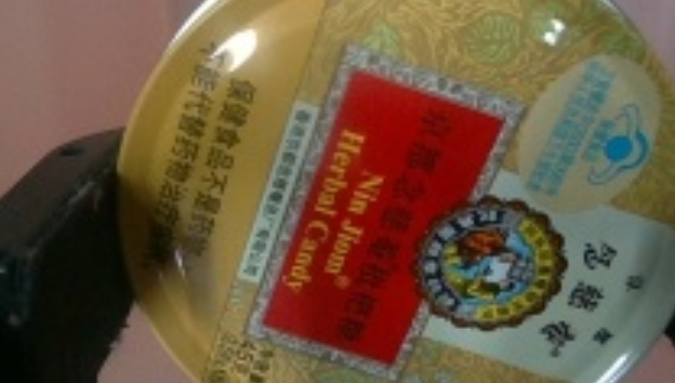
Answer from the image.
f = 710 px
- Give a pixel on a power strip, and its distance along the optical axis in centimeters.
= not found
- How far away from the viewer does the spot at pixel (374, 1) sit? Measure in centimeters. Digits only.
= 7.3
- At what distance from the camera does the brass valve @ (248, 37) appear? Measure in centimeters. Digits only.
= not in view
- Find a round gold candy tin. Give the pixel, then the depth in centimeters.
= (410, 189), 8.0 cm
